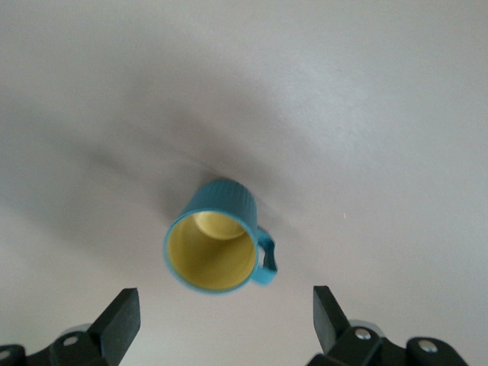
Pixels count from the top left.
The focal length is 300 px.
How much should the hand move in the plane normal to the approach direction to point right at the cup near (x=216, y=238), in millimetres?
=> 21 millimetres to the left and 21 millimetres down
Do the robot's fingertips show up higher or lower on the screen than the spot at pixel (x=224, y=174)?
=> Lower
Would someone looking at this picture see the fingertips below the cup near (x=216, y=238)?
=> Yes
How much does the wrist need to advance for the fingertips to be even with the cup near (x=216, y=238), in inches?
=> About 6.6 inches
